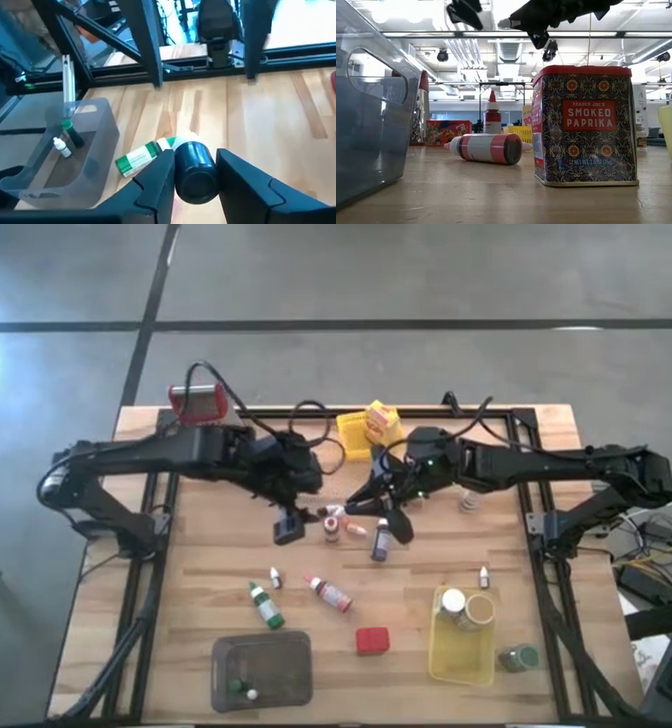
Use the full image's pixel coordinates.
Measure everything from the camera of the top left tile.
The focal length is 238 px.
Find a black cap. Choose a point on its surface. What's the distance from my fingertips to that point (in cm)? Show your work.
Where the fingertips would meet: pixel (200, 160), depth: about 10.9 cm
Black cap: pixel (196, 172), depth: about 8.9 cm
Forward = object depth - fingertip depth = 8.9 - 10.9 = -2.0 cm
Right of the fingertips: about -0.4 cm
Down from the fingertips: about 0.1 cm
Total distance = sqrt(forward^2 + right^2 + down^2) = sqrt((-2.0)^2 + (-0.4)^2 + 0.1^2) = 2.0 cm
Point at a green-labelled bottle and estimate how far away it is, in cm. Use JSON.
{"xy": [140, 158], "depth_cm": 40.5}
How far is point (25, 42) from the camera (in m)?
2.760
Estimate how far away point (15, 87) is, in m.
0.706
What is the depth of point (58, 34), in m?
0.547
